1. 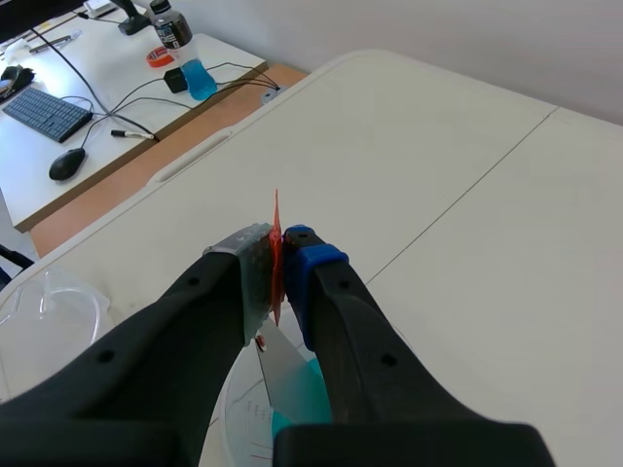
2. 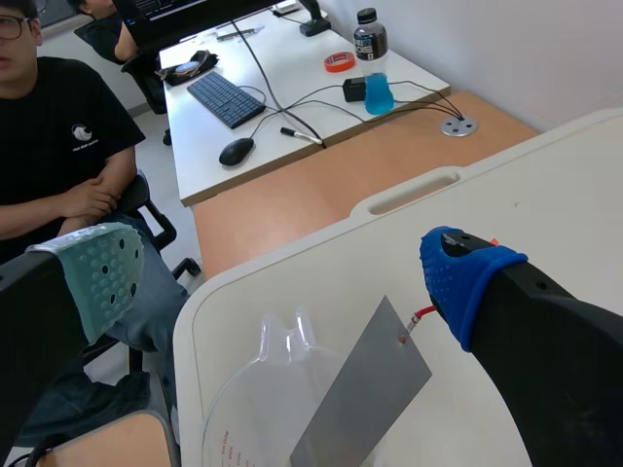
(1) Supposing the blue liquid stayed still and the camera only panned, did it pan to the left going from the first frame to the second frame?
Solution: Yes
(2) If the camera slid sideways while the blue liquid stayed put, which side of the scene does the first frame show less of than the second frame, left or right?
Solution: Left
